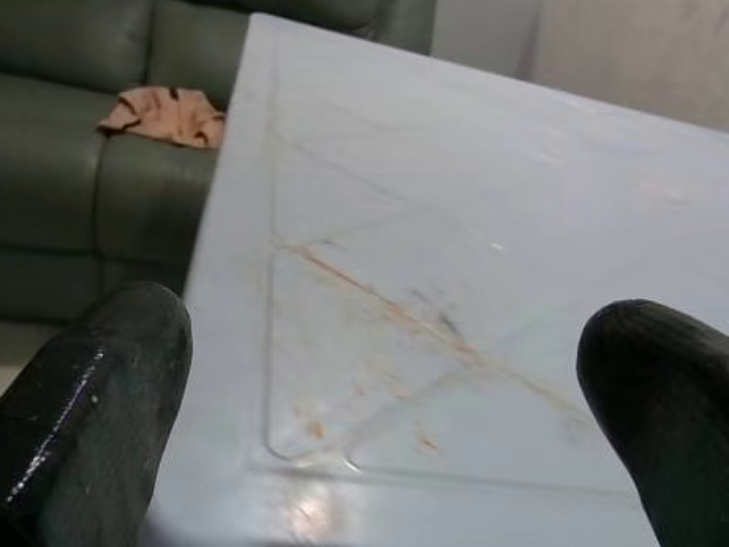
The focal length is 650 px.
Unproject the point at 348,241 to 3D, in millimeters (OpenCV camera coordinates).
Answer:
(-8, -17, 340)

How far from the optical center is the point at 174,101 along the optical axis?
3.835ft

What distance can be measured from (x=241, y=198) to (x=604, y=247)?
0.24m

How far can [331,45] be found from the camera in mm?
755

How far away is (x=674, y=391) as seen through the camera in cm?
8.1

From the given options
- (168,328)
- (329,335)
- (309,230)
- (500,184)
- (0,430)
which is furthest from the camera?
(500,184)

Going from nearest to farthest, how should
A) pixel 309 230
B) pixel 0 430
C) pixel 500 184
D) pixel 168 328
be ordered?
pixel 0 430, pixel 168 328, pixel 309 230, pixel 500 184

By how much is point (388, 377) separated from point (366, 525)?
0.07m

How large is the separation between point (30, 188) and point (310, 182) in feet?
2.45

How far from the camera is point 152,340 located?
83 millimetres

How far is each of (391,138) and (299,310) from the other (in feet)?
0.95

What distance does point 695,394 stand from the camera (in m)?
0.08

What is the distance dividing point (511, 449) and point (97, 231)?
3.058 ft

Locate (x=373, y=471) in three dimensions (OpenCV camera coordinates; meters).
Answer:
(0.003, 0.062, 0.202)

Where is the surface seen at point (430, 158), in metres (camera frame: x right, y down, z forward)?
(0.052, -0.090, 0.502)

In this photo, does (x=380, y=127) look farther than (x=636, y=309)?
Yes

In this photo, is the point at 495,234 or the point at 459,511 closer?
the point at 459,511

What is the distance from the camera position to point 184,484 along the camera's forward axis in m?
0.17

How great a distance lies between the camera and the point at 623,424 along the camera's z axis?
0.306ft

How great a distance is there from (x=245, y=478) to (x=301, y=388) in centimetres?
4.9

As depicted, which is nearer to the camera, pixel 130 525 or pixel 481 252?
pixel 130 525

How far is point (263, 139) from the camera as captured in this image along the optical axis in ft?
1.44

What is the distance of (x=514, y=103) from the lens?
768 mm
